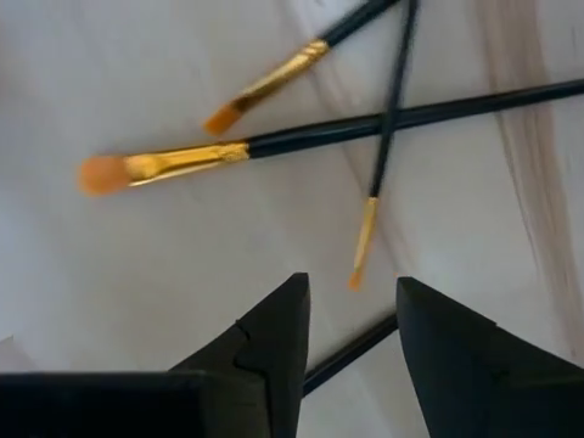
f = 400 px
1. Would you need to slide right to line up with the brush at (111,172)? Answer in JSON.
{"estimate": false}
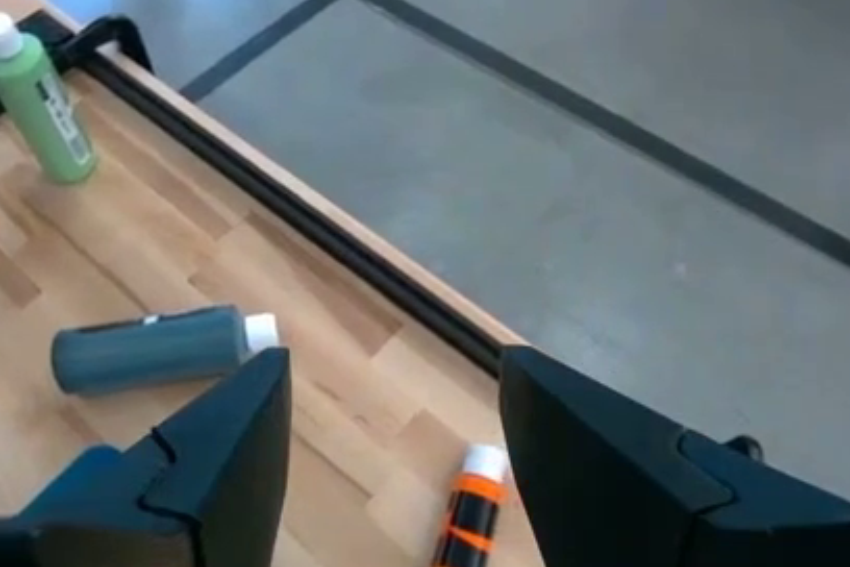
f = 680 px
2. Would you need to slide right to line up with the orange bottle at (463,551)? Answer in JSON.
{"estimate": true}
